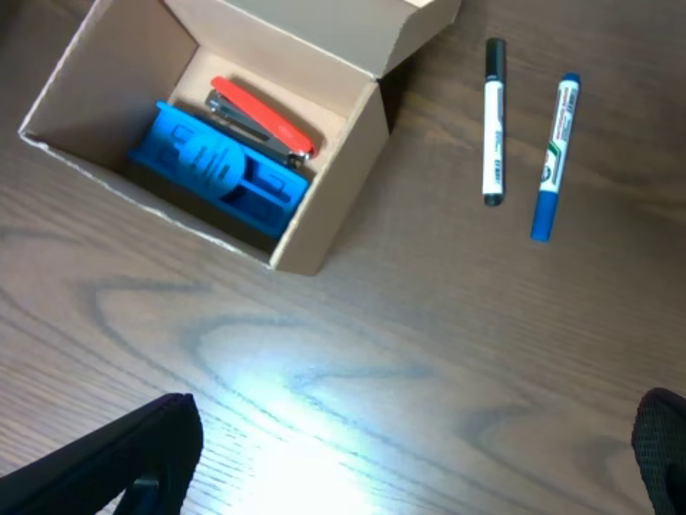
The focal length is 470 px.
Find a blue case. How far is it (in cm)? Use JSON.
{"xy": [185, 150], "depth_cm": 36.0}
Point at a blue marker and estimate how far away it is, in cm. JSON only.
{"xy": [569, 86], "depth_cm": 37.1}
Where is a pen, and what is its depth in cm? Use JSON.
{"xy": [493, 156], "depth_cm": 36.6}
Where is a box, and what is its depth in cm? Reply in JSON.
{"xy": [309, 50], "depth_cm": 29.6}
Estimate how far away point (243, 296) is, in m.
0.378
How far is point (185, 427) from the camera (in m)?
0.090
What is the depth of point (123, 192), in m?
0.299
